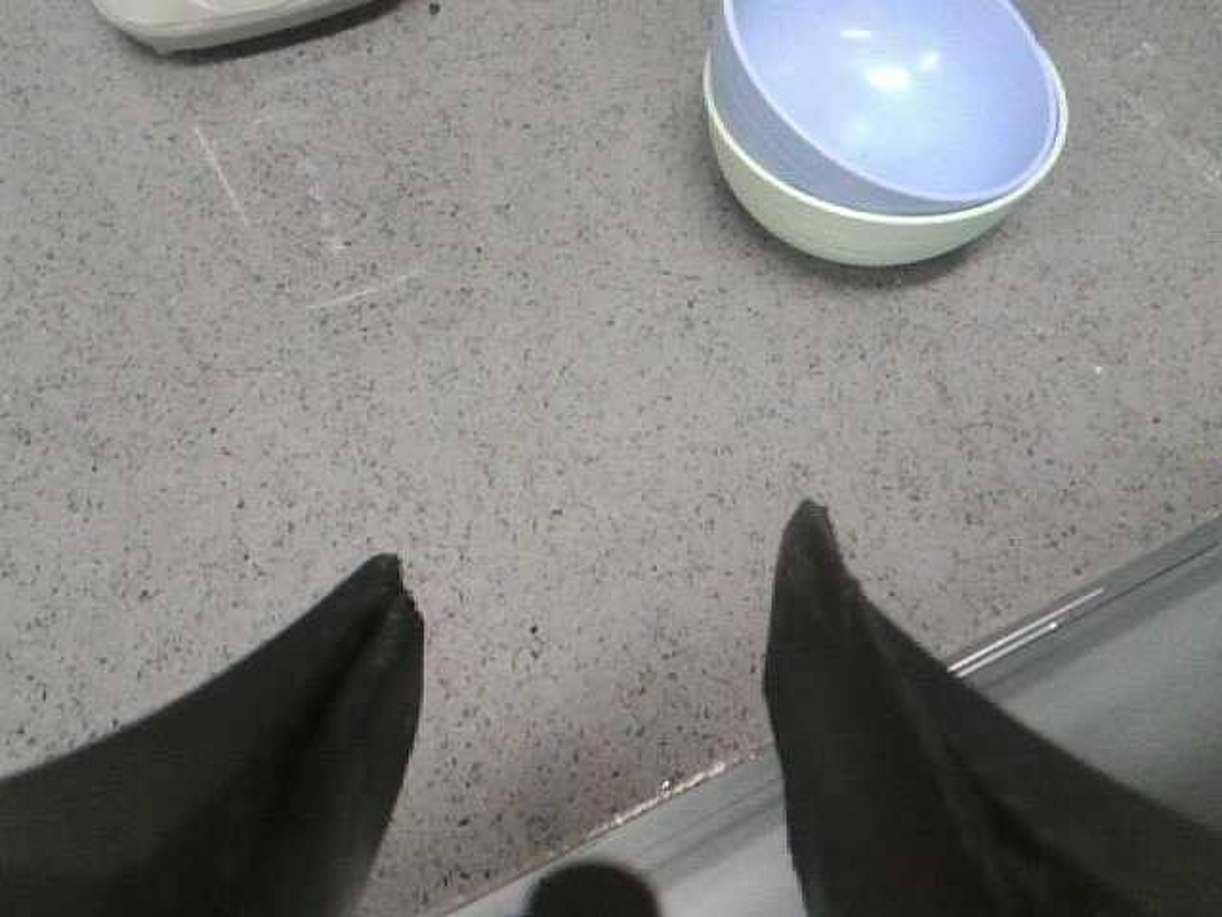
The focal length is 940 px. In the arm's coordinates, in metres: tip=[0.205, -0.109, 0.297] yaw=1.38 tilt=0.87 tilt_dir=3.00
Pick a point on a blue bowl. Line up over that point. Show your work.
Blue bowl: at (884, 106)
Spot straight below the gripper: (619, 838)
Error right in the image ≈ 0.109 m
Error up in the image ≈ 0.286 m
Image right, in the arm's axes = (cos(yaw), sin(yaw)) = (cos(1.38), sin(1.38)) = (0.190, 0.982)
Image up, in the arm's axes = (-sin(yaw), cos(yaw)) = (-0.982, 0.190)
Move = error right × image right + error up × image up = 0.109 × (0.190, 0.982) + 0.286 × (-0.982, 0.190) = (-0.260, 0.161) m
Goal = tip + move = (0.205, -0.109) + (-0.260, 0.161) = (-0.055, 0.052) m
Length of the move = √((-0.260)² + 0.161²) = 0.306 m
Lined up to begin with (within 0.02 m)? 0.306 ≥ 0.02, so no
